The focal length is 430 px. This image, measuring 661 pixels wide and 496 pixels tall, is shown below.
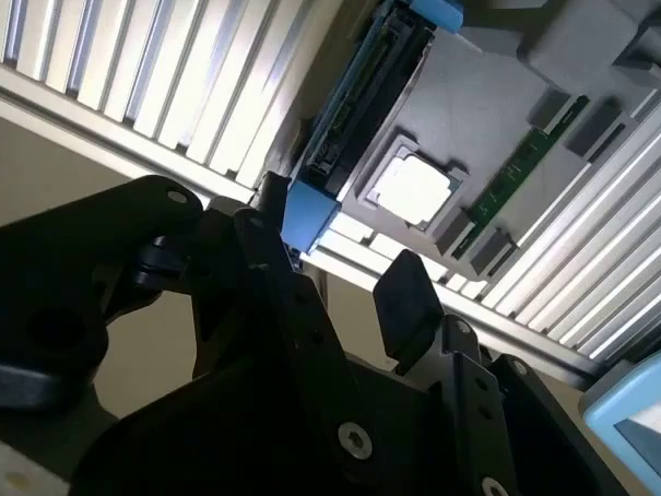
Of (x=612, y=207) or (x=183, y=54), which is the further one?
(x=612, y=207)

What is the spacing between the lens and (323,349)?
81 millimetres

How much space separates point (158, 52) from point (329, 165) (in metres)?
0.20

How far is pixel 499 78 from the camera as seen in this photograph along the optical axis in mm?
286

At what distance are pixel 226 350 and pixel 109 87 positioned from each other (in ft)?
0.93

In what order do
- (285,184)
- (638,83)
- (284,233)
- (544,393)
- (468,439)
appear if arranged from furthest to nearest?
(638,83) > (284,233) > (285,184) > (544,393) > (468,439)

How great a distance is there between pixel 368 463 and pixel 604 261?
0.37 meters

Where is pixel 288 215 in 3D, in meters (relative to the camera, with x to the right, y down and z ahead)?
(-0.016, -0.013, 0.169)

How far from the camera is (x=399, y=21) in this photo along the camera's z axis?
14.2cm

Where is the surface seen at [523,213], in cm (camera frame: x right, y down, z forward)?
(14.9, -2.6, 33.5)

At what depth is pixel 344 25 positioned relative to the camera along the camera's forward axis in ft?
0.91

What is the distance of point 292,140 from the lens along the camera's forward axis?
0.31 m

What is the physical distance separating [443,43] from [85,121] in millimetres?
257

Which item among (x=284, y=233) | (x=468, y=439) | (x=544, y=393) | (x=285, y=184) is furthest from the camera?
(x=284, y=233)

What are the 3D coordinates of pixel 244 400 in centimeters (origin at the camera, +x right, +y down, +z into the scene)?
(-1.5, 2.6, 7.3)

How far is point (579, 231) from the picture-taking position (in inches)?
13.70

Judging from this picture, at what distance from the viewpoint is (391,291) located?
5.73 inches

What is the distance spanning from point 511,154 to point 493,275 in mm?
93

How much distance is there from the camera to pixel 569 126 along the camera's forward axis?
0.28 metres

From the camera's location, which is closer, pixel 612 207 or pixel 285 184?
pixel 285 184

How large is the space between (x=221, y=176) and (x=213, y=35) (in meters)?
0.10

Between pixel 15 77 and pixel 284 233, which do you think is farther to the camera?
pixel 15 77

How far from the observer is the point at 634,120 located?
0.29m
